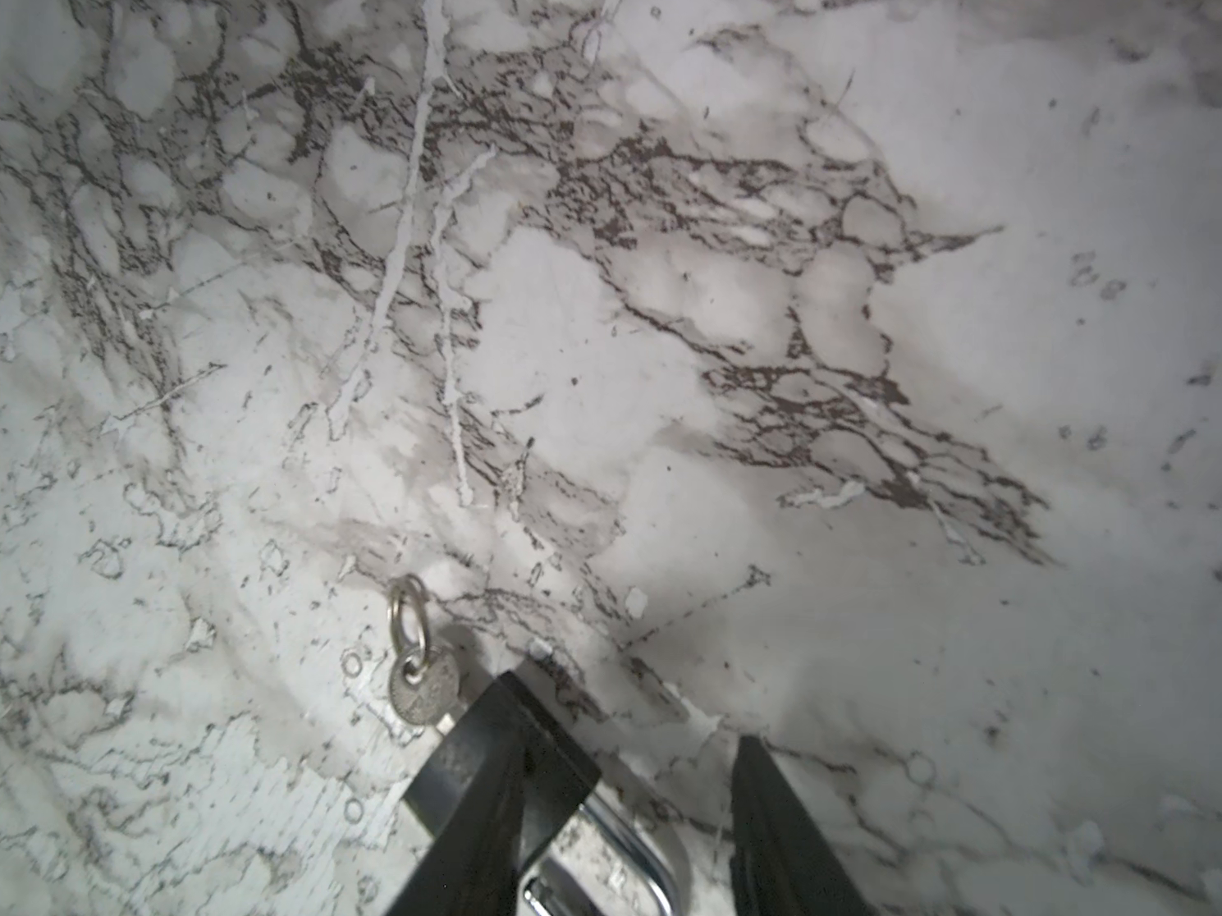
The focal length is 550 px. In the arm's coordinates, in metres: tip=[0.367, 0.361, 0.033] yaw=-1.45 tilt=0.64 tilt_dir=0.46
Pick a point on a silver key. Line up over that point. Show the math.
Silver key: at (424, 687)
Going straight down, the gripper lands at: (650, 730)
Offset right in the picture ≈ -0.052 m
Offset up in the picture ≈ 0.006 m
Picture right, in the arm's axes = (cos(yaw), sin(yaw)) = (cos(-1.45), sin(-1.45)) = (0.121, -0.993)
Picture up, in the arm's axes = (-sin(yaw), cos(yaw)) = (0.993, 0.121)
Move = offset right × picture right + offset up × picture up = -0.052 × (0.121, -0.993) + 0.006 × (0.993, 0.121) = (0.000, 0.052) m
Target = tip + move = (0.367, 0.361) + (0.000, 0.052) = (0.367, 0.413) m
Length of the move = √(0.000² + 0.052²) = 0.052 m
Lined up before moving (within 0.02 m)? 0.052 ≥ 0.02, so no
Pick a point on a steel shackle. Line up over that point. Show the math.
Steel shackle: at (658, 878)
Going straight down, the gripper lands at: (650, 730)
Offset right in the picture ≈ 0.001 m
Offset up in the picture ≈ -0.026 m
Picture right, in the arm's axes = (cos(yaw), sin(yaw)) = (cos(-1.45), sin(-1.45)) = (0.121, -0.993)
Picture up, in the arm's axes = (-sin(yaw), cos(yaw)) = (0.993, 0.121)
Move = offset right × picture right + offset up × picture up = 0.001 × (0.121, -0.993) + (-0.026) × (0.993, 0.121) = (-0.026, -0.004) m
Target = tip + move = (0.367, 0.361) + (-0.026, -0.004) = (0.341, 0.357) m
Length of the move = √((-0.026)² + (-0.004)²) = 0.026 m
Lined up before moving (within 0.02 m)? 0.026 ≥ 0.02, so no
